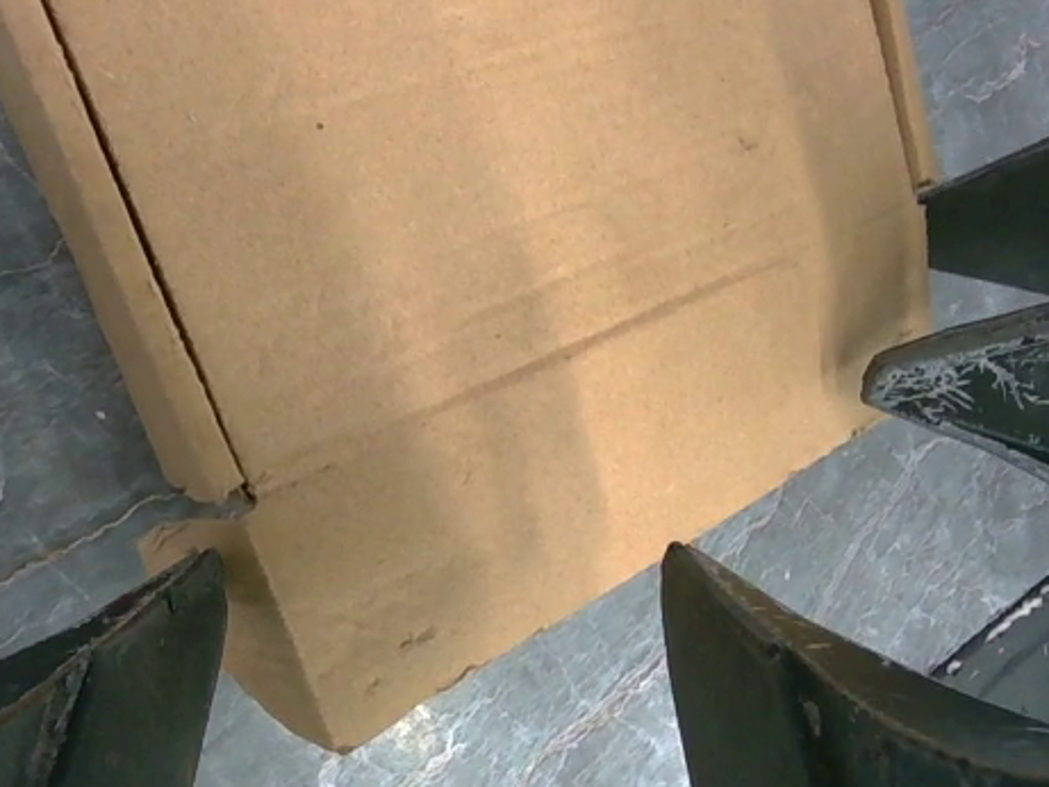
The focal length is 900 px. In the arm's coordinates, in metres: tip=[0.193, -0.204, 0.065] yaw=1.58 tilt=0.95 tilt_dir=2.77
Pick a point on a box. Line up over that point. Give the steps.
Box: pixel (488, 249)
Spot straight below the gripper: (424, 569)
Gap right in the picture ≈ 0.013 m
Gap up in the picture ≈ 0.057 m
Picture right, in the arm's axes = (cos(yaw), sin(yaw)) = (cos(1.58), sin(1.58)) = (-0.009, 1.000)
Picture up, in the arm's axes = (-sin(yaw), cos(yaw)) = (-1.000, -0.009)
Move = gap right * picture right + gap up * picture up = 0.013 * (-0.009, 1.000) + 0.057 * (-1.000, -0.009) = (-0.057, 0.012) m
Target = tip + move = (0.193, -0.204) + (-0.057, 0.012) = (0.136, -0.192) m
Length of the move = sqrt((-0.057)^2 + 0.012^2) = 0.058 m
Lined up before moving (within 0.02 m)? 0.058 >= 0.02, so no
